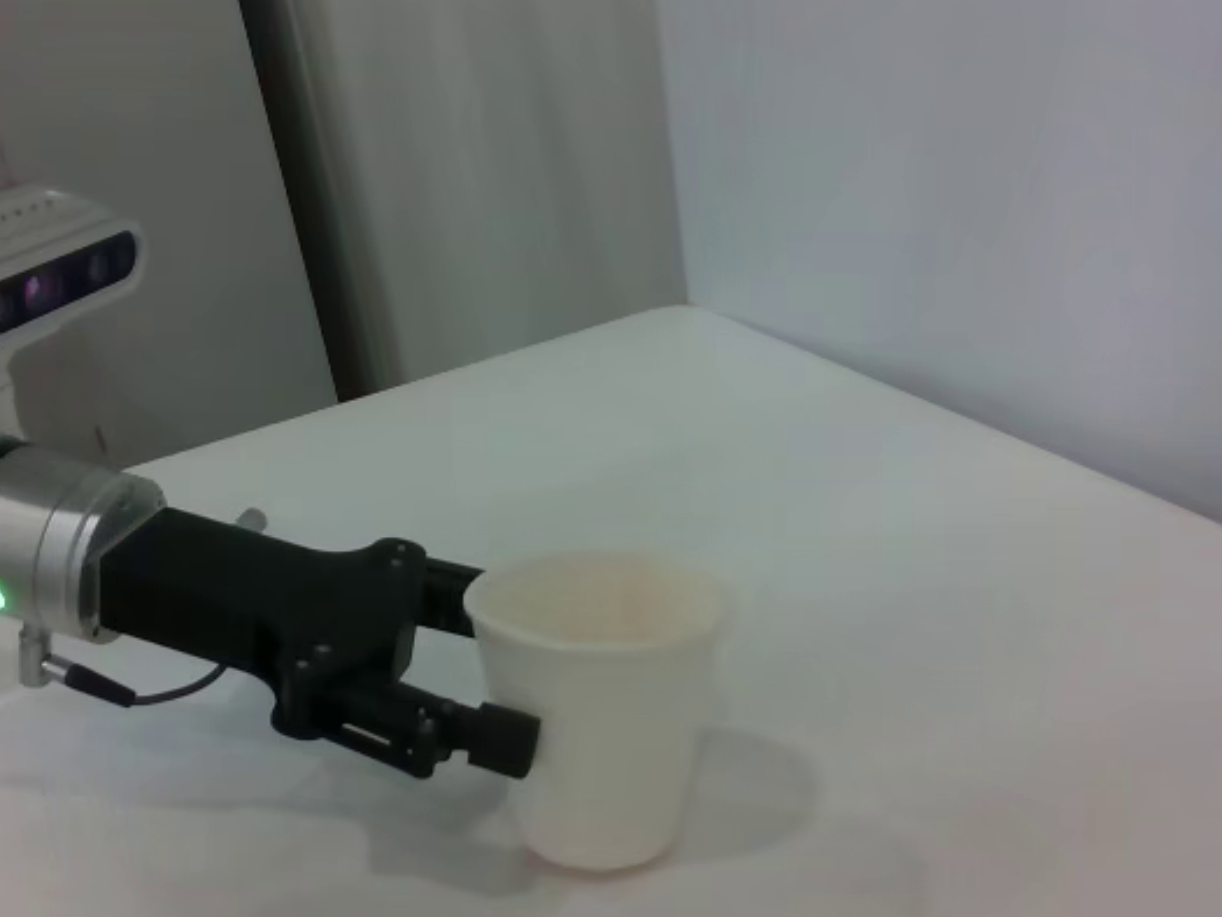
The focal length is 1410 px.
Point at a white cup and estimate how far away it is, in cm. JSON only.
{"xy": [611, 797], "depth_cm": 41.8}
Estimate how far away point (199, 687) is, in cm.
57.1
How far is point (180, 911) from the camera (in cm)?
45.3
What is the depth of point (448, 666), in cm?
56.1
